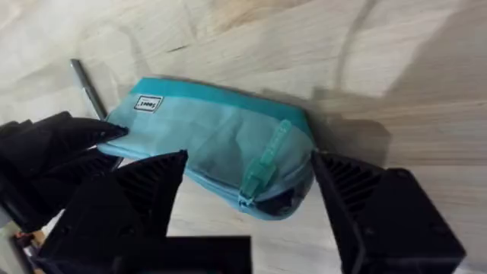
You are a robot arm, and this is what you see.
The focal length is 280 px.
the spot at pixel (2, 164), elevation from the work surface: 158 mm
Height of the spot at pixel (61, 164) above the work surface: 121 mm
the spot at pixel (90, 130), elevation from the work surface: 97 mm
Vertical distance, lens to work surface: 225 mm
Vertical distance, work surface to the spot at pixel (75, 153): 111 mm
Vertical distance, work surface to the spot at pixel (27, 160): 143 mm
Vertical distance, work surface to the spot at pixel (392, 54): 0 mm
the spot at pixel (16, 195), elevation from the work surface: 159 mm
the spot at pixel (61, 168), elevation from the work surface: 122 mm
